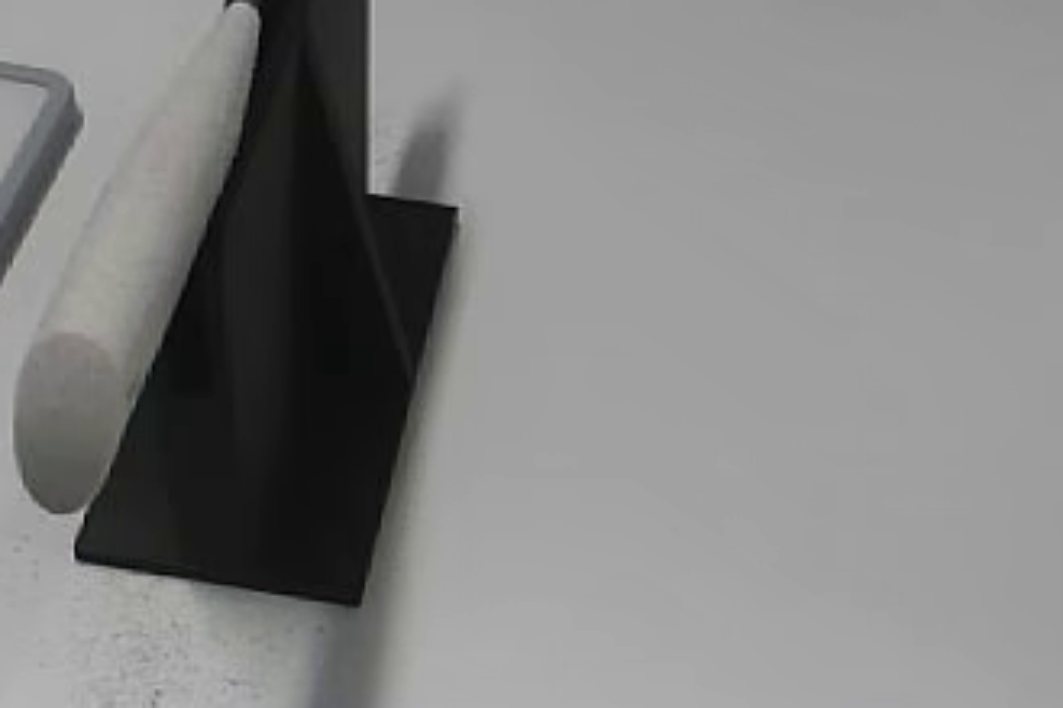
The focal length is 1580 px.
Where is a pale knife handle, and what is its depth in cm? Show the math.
Pixel: (92, 354)
Opposite edges: (85, 231), (186, 273)
Span in the image = sqrt((186 - 85)^2 + (273 - 231)^2) = 109 px
Real span ≈ 2.0 cm
Distance = focal length * real span / span in the image = 1580 * 2.0 / 109 = 29.0 cm
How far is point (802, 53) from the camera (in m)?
0.565
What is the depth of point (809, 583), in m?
0.426
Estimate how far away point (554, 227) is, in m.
0.508
